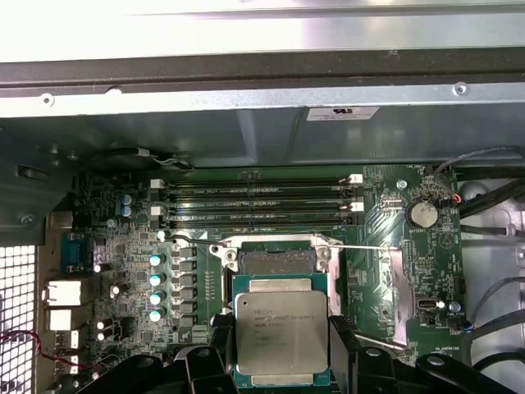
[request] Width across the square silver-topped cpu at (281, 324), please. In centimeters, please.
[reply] 4.0
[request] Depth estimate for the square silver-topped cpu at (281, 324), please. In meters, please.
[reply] 0.142
